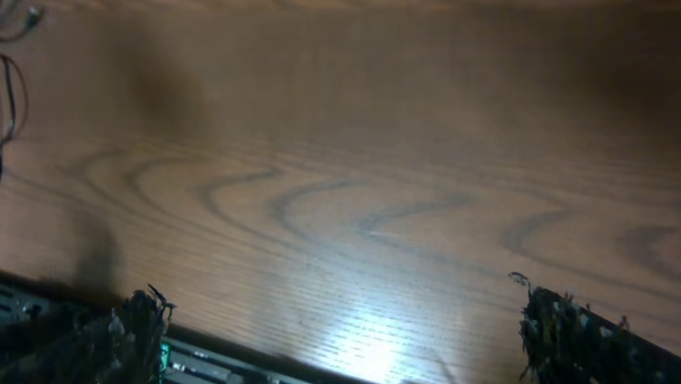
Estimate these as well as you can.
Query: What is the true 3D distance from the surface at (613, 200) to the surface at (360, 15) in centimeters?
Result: 29.3 cm
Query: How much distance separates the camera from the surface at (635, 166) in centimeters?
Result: 31.0 cm
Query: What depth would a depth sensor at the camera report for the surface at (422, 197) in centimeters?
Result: 35.6 cm
